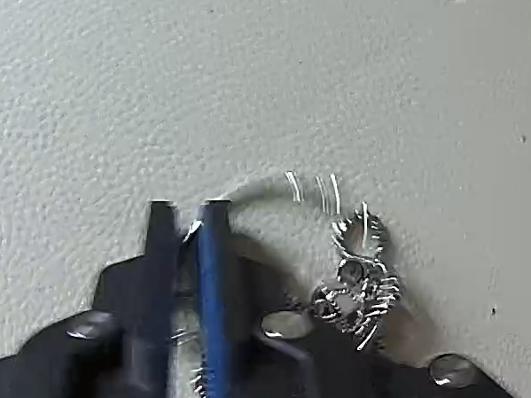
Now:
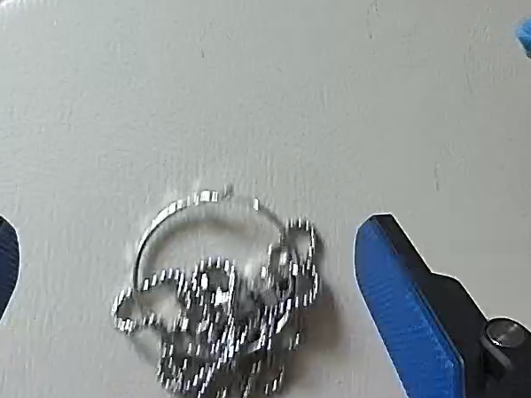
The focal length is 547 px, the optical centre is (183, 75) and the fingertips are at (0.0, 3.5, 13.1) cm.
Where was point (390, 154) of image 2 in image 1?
[462, 99]
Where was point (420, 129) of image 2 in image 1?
[494, 62]
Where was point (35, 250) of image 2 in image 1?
[66, 267]
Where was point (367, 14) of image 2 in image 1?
out of view
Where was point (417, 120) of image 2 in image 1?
[488, 50]
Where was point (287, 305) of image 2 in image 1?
[366, 313]
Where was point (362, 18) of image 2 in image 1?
out of view
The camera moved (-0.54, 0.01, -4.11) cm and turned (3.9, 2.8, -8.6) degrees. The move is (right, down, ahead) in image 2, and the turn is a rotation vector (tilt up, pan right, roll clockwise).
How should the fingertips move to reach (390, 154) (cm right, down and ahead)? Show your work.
Match in image 1: (462, 99)
Lens distortion: too large to triangulate
Depth by eye: about 17.3 cm
Right of the camera: about 7.0 cm
Down from the camera: about 2.7 cm
Offset = (right, down, depth) - fingertips = (7.0, 2.7, 17.3) - (0.0, 3.5, 13.1) = (7.0, -0.8, 4.2) cm
Between the fingers? no
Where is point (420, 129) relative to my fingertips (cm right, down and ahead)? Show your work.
Match in image 1: (494, 62)
Lens distortion: too large to triangulate
Depth by eye: about 17.6 cm
Right of the camera: about 8.2 cm
Down from the camera: about 1.9 cm
Offset = (right, down, depth) - fingertips = (8.2, 1.9, 17.6) - (0.0, 3.5, 13.1) = (8.2, -1.6, 4.5) cm
Between the fingers? no
